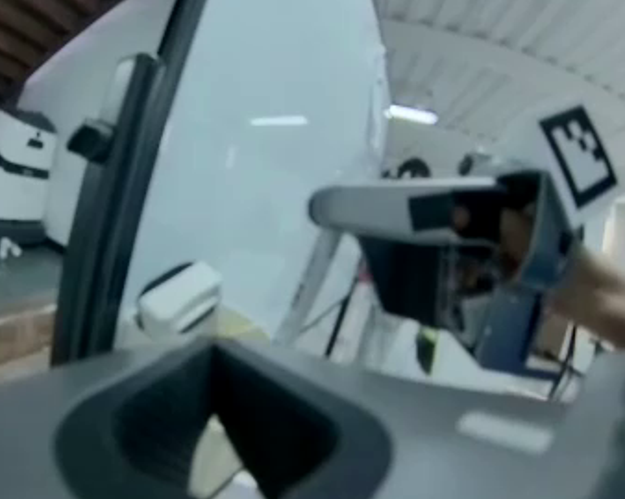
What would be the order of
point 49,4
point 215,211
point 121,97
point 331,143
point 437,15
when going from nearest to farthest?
point 121,97
point 215,211
point 331,143
point 49,4
point 437,15

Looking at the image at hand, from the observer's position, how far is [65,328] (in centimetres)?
12.9

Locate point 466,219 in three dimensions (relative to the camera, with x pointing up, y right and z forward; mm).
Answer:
(14, 85, 155)

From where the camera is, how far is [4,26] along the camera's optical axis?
2.803ft

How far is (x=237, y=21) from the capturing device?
18.4 centimetres

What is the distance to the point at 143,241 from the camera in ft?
0.530

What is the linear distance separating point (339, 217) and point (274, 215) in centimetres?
20.0

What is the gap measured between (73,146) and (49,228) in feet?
8.274

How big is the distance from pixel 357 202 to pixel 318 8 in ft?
1.193

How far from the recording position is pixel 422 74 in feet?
9.392

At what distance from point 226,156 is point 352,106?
0.481 m

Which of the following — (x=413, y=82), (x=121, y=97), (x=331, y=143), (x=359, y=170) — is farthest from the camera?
(x=413, y=82)

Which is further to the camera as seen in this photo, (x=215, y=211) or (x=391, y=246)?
(x=215, y=211)

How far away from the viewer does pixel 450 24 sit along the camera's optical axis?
6.600 feet

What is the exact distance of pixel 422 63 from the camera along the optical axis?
8.712 ft

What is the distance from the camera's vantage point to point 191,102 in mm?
166

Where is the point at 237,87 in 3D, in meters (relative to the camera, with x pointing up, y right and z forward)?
(0.142, -0.059, 0.211)

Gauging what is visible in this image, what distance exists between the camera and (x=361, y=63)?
24.27 inches

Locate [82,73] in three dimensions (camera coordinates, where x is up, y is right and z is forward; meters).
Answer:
(1.451, -1.811, 1.448)

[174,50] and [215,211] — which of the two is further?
[215,211]

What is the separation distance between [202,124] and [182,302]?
0.132m

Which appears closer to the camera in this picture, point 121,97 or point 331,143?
point 121,97

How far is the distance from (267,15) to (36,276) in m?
2.015
